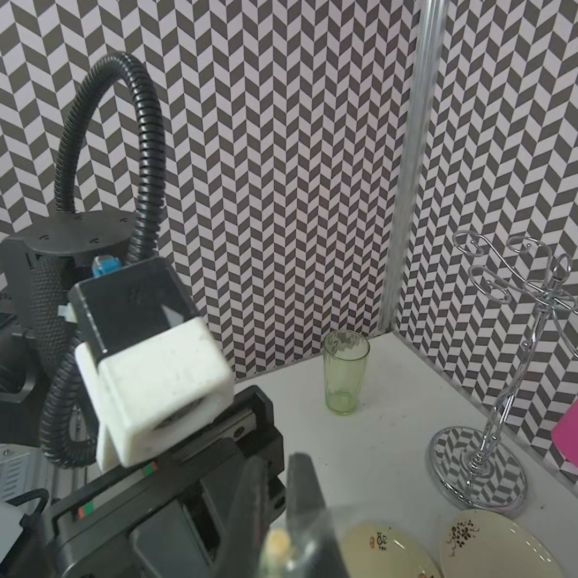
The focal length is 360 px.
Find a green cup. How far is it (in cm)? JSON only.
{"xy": [343, 346], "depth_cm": 70.3}
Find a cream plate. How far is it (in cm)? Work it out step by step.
Location: (489, 547)
Opposite edges: (441, 543), (541, 543)
Apparent size = 541 - 441 = 100 px
Real size: about 14.4 cm
Distance from the camera = focal length * real size / apparent size = 360 * 14.4 / 100 = 51.8 cm
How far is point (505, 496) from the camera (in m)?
0.553
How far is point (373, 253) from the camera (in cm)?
80.9
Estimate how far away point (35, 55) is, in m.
0.454
